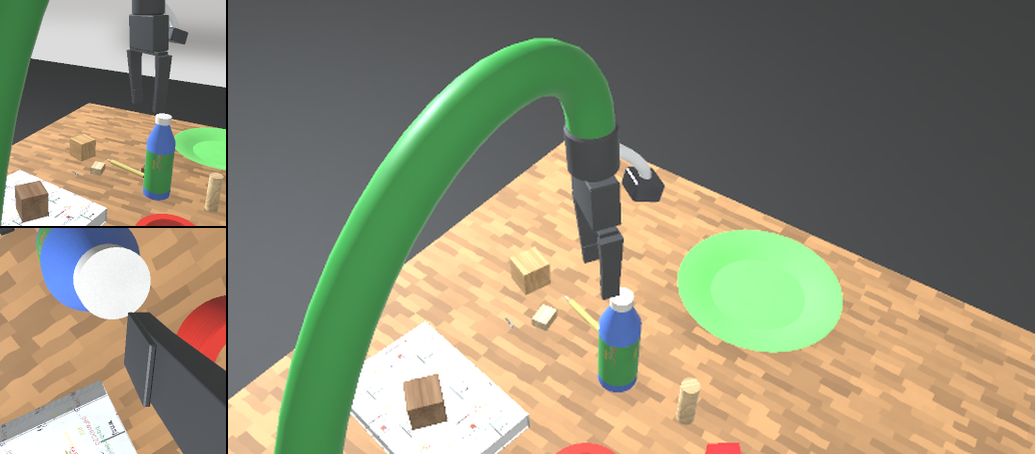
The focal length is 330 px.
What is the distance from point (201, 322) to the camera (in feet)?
1.047

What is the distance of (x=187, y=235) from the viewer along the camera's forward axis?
1.016 ft

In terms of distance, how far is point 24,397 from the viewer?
33.3 cm

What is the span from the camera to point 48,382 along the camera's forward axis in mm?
333
